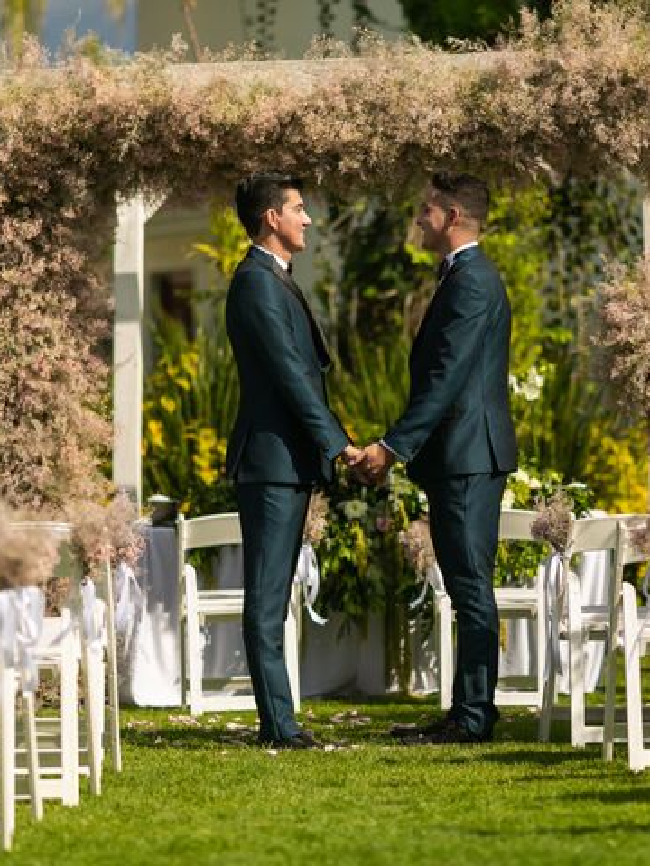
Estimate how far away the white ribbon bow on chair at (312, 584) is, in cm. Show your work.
Edges: (302, 543), (315, 624)
Actual size ≈ 37.2 cm
Size in pixels = √((315 − 302)² + (624 − 543)²) = 82 px
Focal length ≈ 4220 px
Depth = focal length × actual size ÷ size in pixels = 4220 × 37.2 ÷ 82 = 1914.4 cm
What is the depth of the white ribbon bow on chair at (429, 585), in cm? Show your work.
Edges: (437, 562), (410, 609)
Actual size ≈ 25.1 cm
Size in pixels = √((437 − 410)² + (609 − 562)²) = 54 px
Depth = focal length × actual size ÷ size in pixels = 4220 × 25.1 ÷ 54 = 1961.5 cm
